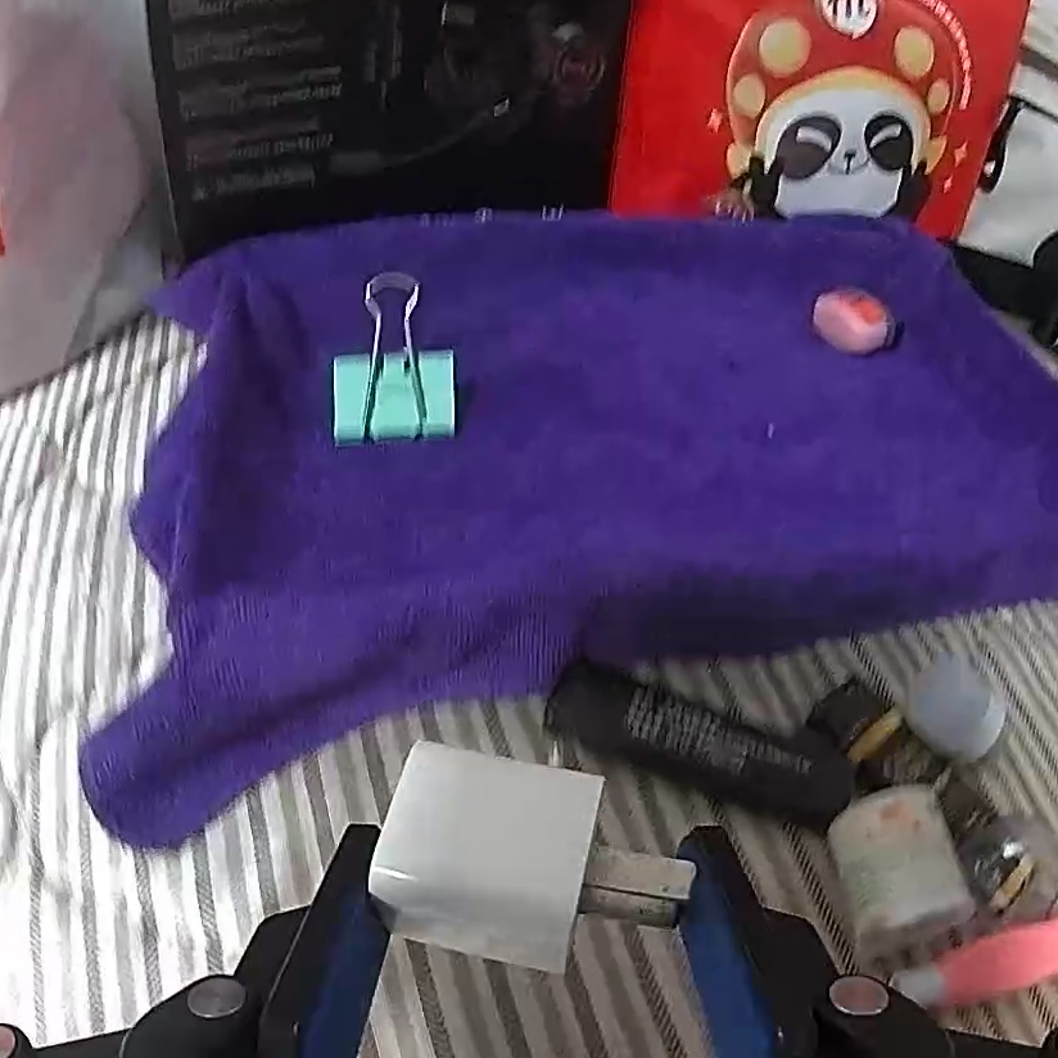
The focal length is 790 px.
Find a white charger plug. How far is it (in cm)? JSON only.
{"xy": [484, 868], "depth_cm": 10.1}
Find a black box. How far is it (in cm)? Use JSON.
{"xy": [393, 12], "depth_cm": 24.3}
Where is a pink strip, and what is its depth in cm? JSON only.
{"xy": [1040, 948], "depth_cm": 15.7}
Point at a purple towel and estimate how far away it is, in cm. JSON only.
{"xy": [623, 471], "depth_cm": 25.4}
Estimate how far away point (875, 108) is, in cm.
30.6
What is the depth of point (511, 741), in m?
0.199
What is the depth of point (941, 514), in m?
0.256
